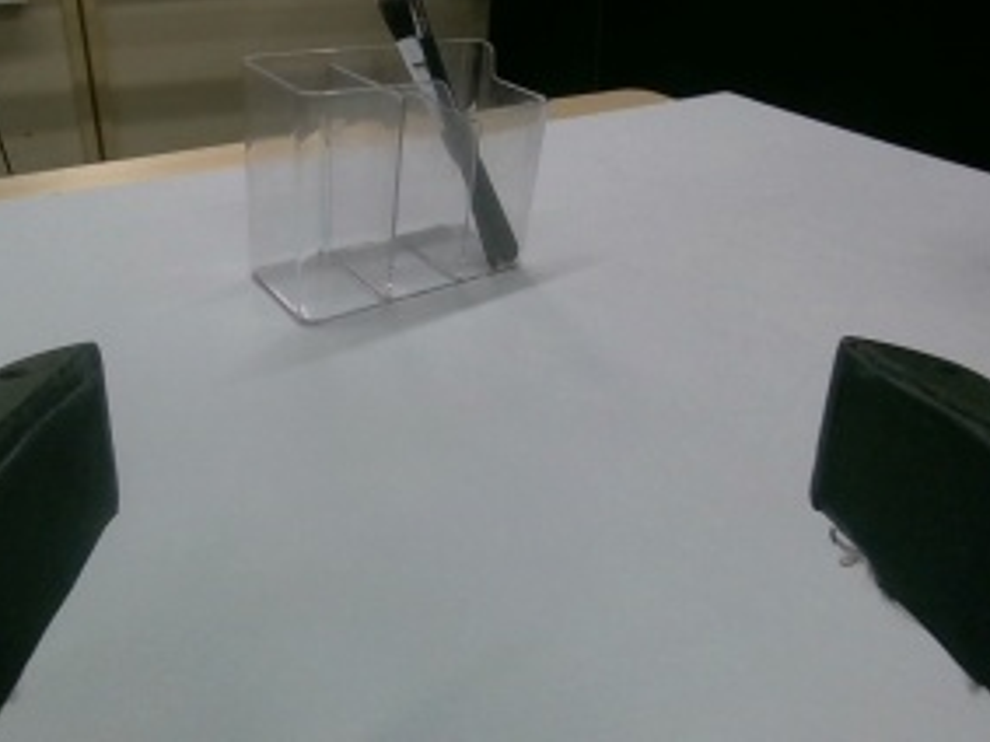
Query: So how far away from us is the holder at <390, 173> in this picture? A rough figure will do.
Result: 31 cm
Query: Hey, how wide's the holder at <390, 173>? A rough figure will do.
Result: 13 cm
